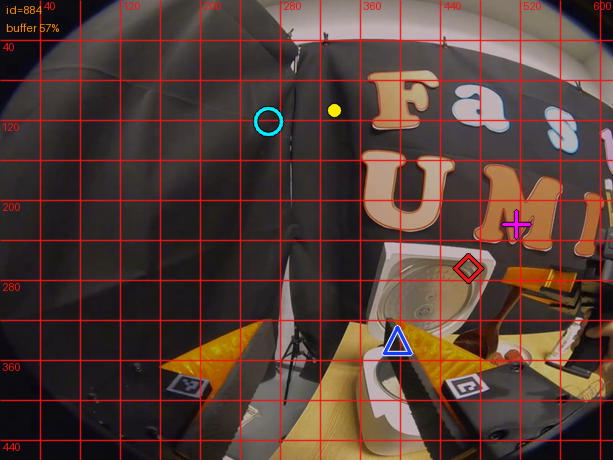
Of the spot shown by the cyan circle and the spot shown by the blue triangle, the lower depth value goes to the spot shown by the blue triangle.
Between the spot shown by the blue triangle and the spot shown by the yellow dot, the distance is ninety-seven centimetres.
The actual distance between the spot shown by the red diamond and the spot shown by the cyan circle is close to seventy-seven centimetres.
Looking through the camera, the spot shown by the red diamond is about thirty-six centimetres away.
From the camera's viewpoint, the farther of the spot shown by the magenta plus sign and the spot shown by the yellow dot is the spot shown by the yellow dot.
